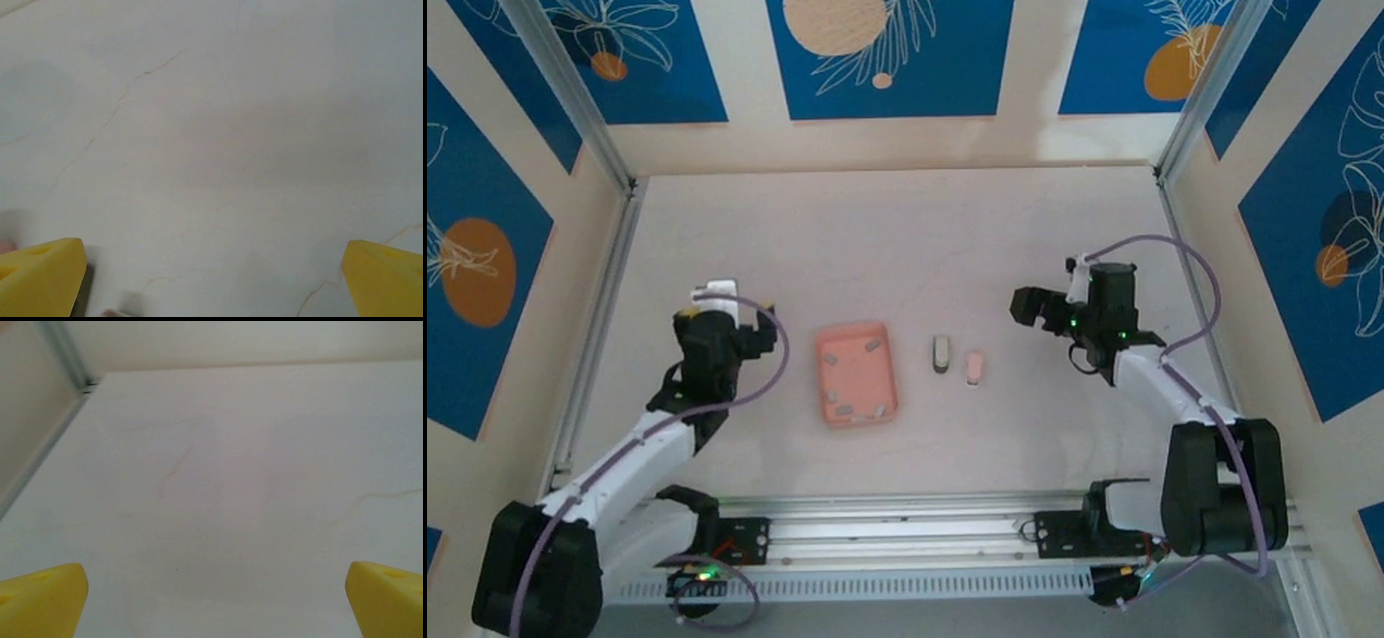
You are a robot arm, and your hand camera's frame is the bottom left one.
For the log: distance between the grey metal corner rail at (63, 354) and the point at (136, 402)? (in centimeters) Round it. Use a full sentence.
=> distance from the grey metal corner rail at (63, 354) to the point at (136, 402) is roughly 19 centimeters
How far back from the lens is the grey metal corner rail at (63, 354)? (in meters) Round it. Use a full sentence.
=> Seen from the camera, the grey metal corner rail at (63, 354) lies at a depth of 0.49 meters.
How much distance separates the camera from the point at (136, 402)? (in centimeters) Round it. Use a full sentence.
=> The camera sees the point at (136, 402) at a depth of 44 centimeters.
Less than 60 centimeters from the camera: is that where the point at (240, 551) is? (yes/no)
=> yes
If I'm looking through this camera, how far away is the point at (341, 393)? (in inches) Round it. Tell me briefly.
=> The point at (341, 393) sits 16 inches from the camera.
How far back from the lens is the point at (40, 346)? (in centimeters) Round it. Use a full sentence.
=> The camera sees the point at (40, 346) at a depth of 44 centimeters.
